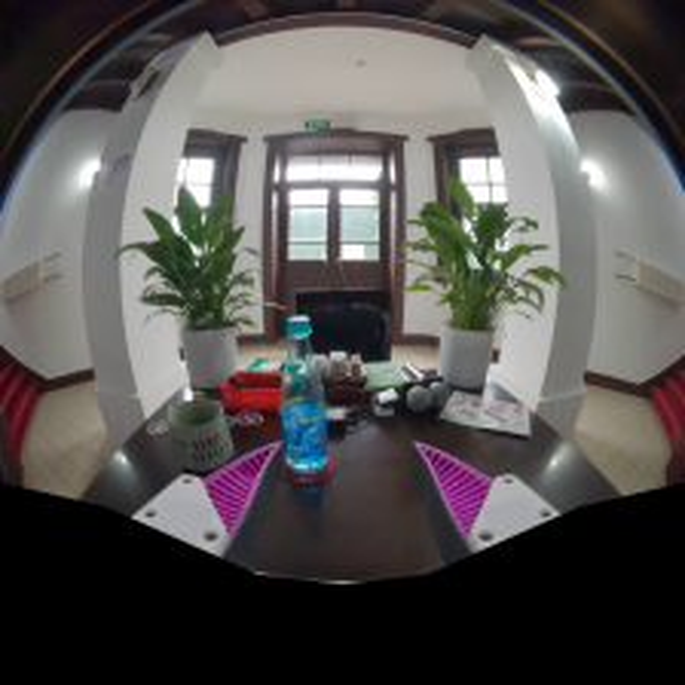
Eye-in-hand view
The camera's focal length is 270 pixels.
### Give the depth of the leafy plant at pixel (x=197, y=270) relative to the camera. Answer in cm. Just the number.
48.8

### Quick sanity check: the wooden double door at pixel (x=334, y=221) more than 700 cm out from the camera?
nope

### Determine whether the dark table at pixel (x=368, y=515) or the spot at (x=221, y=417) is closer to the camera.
dark table at pixel (x=368, y=515)

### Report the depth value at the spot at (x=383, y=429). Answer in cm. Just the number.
49.8

